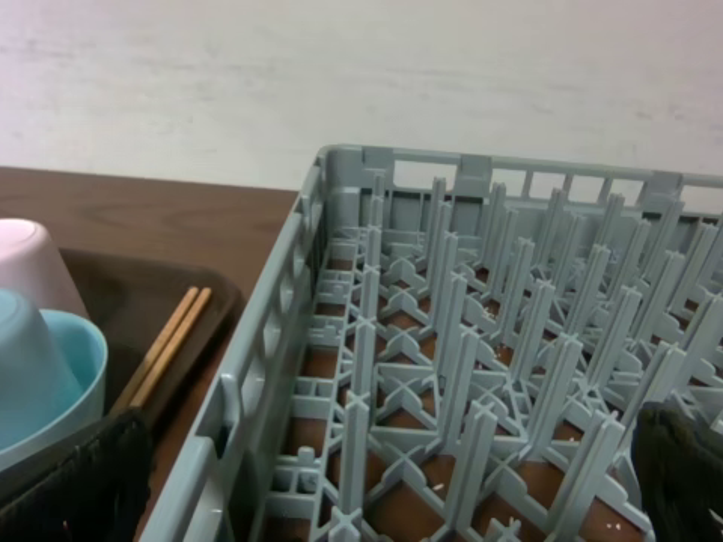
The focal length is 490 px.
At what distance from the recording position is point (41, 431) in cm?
23.5

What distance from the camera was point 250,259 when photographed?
1.558ft

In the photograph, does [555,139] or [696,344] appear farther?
[555,139]

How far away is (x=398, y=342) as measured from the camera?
1.127 feet

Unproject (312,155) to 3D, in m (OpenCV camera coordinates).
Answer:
(-0.058, -0.138, 0.588)

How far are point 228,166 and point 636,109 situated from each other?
0.475 m

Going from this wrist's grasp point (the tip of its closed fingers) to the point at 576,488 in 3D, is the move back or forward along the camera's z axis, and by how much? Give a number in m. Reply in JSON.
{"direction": "forward", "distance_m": 0.125}

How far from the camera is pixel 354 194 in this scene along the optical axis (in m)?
0.486

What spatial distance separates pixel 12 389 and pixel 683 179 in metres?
0.542

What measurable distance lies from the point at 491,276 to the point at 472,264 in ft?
0.102

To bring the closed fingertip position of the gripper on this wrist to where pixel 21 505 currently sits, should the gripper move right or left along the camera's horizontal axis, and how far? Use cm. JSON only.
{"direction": "left", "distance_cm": 5.0}

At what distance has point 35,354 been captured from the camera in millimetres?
247

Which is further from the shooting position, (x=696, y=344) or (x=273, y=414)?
(x=696, y=344)

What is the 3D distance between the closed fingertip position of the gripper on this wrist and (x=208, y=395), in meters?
0.116

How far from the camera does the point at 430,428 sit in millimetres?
295

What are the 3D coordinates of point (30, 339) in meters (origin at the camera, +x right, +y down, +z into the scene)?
(-0.162, 0.034, 0.245)

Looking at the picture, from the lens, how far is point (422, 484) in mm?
260

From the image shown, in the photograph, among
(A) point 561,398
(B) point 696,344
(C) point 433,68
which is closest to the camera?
(A) point 561,398

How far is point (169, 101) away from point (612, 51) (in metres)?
0.490

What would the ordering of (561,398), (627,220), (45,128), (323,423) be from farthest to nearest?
(45,128)
(627,220)
(323,423)
(561,398)

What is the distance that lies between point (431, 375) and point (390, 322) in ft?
0.236

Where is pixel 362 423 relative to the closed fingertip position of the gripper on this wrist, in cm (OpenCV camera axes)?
(-0.3, 3.0, 11.3)

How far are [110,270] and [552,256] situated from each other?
40.5cm

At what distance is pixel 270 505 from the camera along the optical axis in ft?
0.806

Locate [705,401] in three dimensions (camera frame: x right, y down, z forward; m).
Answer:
(0.232, 0.088, 0.317)

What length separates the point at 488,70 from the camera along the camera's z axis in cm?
51.7

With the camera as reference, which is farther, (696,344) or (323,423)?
(696,344)
